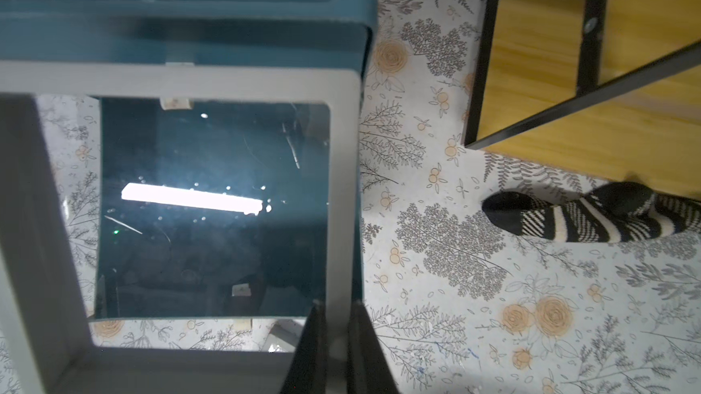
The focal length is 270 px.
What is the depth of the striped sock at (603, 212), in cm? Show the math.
Actual size: about 6.3 cm
Edge pixels: (603, 184), (605, 242)
Apparent size = sqrt((605 - 603)^2 + (242 - 184)^2) = 58 px
Depth = focal length * actual size / apparent size = 270 * 6.3 / 58 = 29.3 cm
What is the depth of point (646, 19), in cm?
14.2
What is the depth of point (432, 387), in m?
0.291
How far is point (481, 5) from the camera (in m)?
0.333
